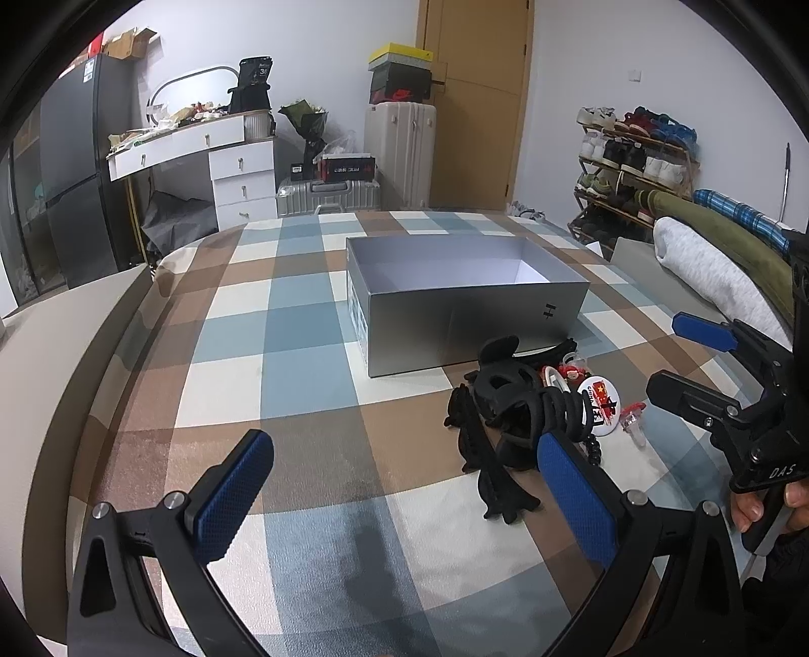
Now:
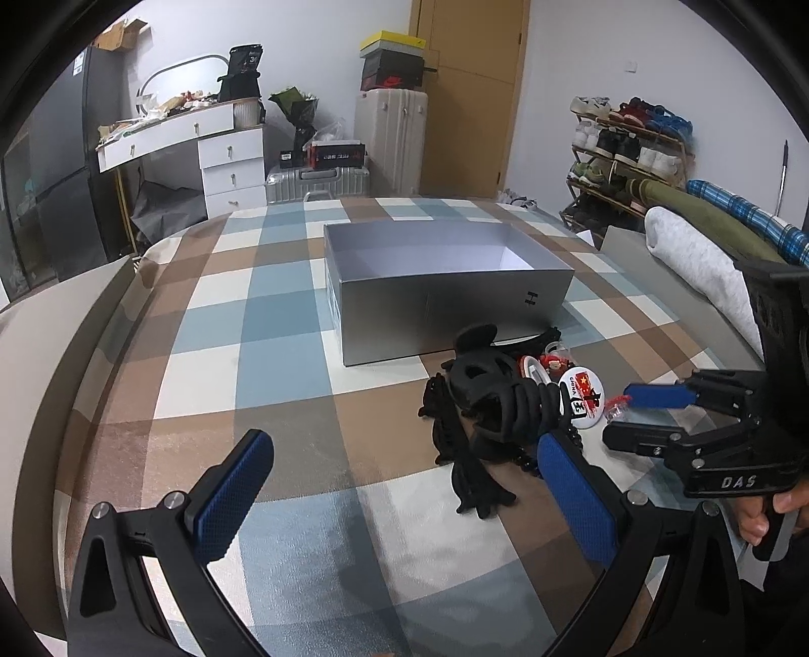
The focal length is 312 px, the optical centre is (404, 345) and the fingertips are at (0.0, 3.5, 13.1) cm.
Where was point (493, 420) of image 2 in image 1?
[519, 428]
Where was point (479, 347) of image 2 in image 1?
[501, 358]
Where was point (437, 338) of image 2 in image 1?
[460, 350]
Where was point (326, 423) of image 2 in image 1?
[354, 433]
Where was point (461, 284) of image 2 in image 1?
[481, 297]
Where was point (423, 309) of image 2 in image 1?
[447, 322]
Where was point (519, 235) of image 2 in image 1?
[534, 249]
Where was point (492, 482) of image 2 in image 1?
[517, 488]
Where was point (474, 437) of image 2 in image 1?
[500, 445]
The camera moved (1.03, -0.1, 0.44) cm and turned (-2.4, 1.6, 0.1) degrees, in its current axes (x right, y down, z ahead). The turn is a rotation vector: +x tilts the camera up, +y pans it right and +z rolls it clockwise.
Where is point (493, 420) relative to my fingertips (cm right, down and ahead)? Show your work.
In image 1: (519, 428)
Lens distortion: too large to triangulate
Depth ≈ 14.8 cm
Right of the camera ≈ 4.4 cm
Down from the camera ≈ 3.7 cm
Offset = (right, down, depth) − fingertips = (4.4, 3.7, 14.8) − (0.0, 3.5, 13.1) = (4.4, 0.2, 1.7) cm
Between the fingers? no
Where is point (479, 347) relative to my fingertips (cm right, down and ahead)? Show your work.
In image 1: (501, 358)
Lens distortion: too large to triangulate
Depth ≈ 19.1 cm
Right of the camera = (x − centre x) × depth ÷ focal length = (479 − 404) × 19.1 ÷ 312 = 4.6 cm
Down from the camera = (y − centre y) × depth ÷ focal length = (347 − 345) × 19.1 ÷ 312 = 0.1 cm
Offset = (right, down, depth) − fingertips = (4.6, 0.1, 19.1) − (0.0, 3.5, 13.1) = (4.6, -3.4, 6.0) cm
Between the fingers? no
